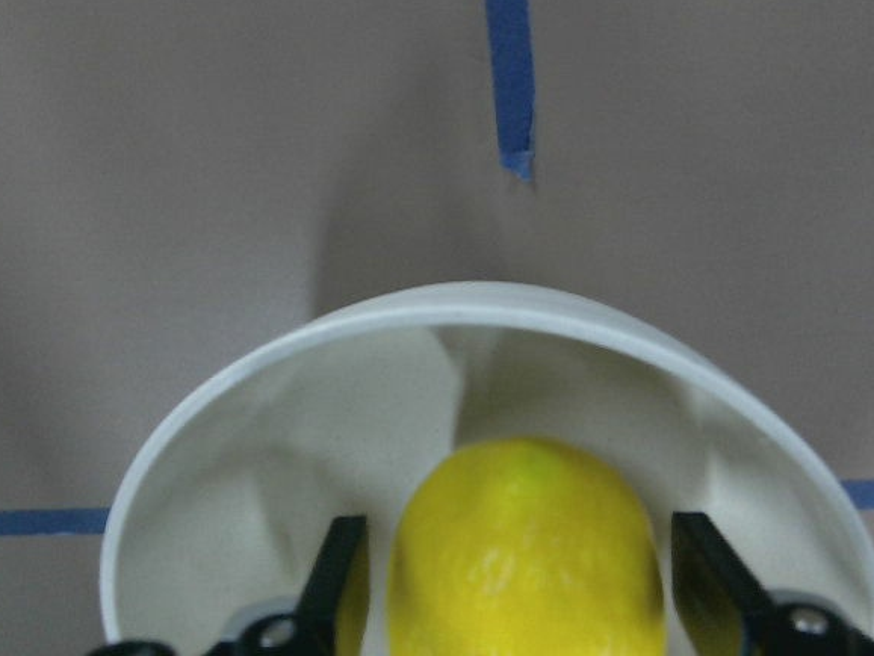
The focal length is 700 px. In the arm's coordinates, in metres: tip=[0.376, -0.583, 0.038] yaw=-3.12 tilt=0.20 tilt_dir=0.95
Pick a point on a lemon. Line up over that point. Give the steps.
Lemon: at (525, 546)
Where the gripper would land: (517, 546)
Error right in the image ~ 0.002 m
Error up in the image ~ 0.006 m
Image right, in the arm's axes = (cos(yaw), sin(yaw)) = (cos(-3.12), sin(-3.12)) = (-1.000, -0.022)
Image up, in the arm's axes = (-sin(yaw), cos(yaw)) = (0.022, -1.000)
Move = error right * image right + error up * image up = 0.002 * (-1.000, -0.022) + 0.006 * (0.022, -1.000) = (-0.002, -0.006) m
Goal = tip + move = (0.376, -0.583) + (-0.002, -0.006) = (0.374, -0.589) m
Length of the move = sqrt((-0.002)**2 + (-0.006)**2) = 0.006 m
Lined up already (within 0.02 m)? 0.006 < 0.02, so yes
